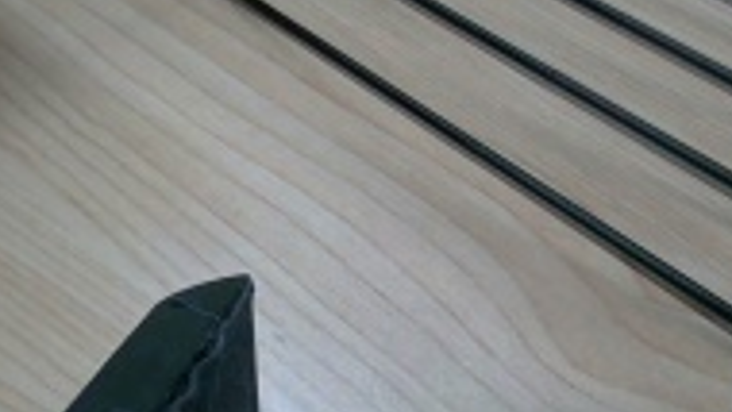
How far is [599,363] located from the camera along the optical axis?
0.560ft

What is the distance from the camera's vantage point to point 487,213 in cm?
19.6

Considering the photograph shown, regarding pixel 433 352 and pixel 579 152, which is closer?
pixel 433 352

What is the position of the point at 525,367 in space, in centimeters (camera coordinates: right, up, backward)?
(3.4, -3.4, -17.1)

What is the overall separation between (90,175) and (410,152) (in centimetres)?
7.8

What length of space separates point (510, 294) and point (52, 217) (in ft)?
0.358

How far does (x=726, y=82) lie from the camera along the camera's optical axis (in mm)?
217

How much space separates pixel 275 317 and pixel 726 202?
10.9cm

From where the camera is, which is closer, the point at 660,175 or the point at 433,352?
the point at 433,352

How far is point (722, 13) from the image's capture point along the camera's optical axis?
0.768 feet

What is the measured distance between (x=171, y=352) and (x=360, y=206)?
0.123m

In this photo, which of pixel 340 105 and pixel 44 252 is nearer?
pixel 44 252

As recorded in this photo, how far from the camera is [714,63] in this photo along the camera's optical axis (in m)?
0.218

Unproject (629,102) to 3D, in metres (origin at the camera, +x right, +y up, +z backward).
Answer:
(0.069, 0.027, -0.216)

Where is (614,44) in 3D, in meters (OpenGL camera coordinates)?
(0.068, 0.044, -0.229)

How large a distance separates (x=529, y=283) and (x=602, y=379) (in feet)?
0.090

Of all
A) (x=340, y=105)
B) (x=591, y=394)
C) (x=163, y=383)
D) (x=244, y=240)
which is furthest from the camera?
(x=340, y=105)

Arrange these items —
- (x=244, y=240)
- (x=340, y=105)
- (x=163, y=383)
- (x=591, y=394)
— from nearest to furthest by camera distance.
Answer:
1. (x=163, y=383)
2. (x=591, y=394)
3. (x=244, y=240)
4. (x=340, y=105)

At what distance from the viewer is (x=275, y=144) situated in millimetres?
214

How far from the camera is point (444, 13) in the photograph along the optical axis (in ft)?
0.781

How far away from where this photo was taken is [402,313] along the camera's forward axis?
0.595ft

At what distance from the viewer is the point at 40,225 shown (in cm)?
20.2

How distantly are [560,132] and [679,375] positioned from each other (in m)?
0.071
